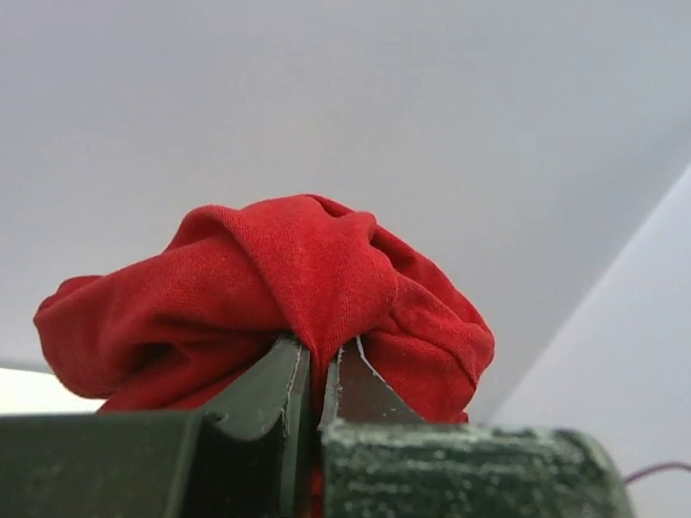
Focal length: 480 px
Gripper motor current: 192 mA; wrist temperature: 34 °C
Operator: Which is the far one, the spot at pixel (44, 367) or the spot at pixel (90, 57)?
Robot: spot at pixel (44, 367)
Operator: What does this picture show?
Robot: A bunched-up red cloth is held between the dark jaws of a gripper against a plain pale background.
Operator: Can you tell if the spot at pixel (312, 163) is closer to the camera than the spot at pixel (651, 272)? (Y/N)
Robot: Y
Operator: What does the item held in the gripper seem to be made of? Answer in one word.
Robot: Fabric
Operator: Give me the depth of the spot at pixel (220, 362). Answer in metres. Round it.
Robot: 0.13
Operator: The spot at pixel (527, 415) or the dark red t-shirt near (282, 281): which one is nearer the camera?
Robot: dark red t-shirt near (282, 281)
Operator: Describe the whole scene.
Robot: A dark gripper at the bottom of the view is pinching a bunched-up piece of red cloth. Behind it are plain, pale grey surfaces, with a bright white patch at the left edge. A thin dark reddish line, perhaps a cable, shows at the lower right.
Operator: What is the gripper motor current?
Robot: The gripper motor current is 192 mA.
